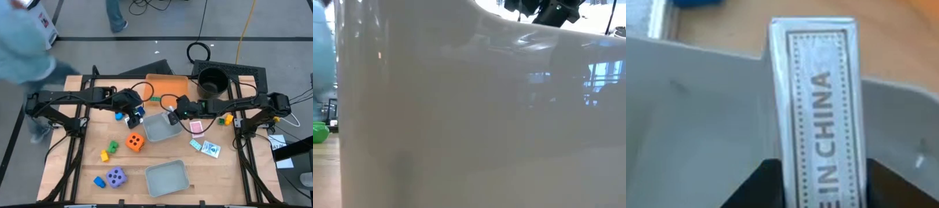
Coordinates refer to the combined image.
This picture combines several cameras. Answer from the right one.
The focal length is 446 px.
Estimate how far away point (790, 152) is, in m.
0.089
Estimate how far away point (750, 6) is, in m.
0.277
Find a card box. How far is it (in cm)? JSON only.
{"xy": [820, 174], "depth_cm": 8.9}
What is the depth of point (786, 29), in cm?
9.3
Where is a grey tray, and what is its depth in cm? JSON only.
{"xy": [629, 146], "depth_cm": 25.5}
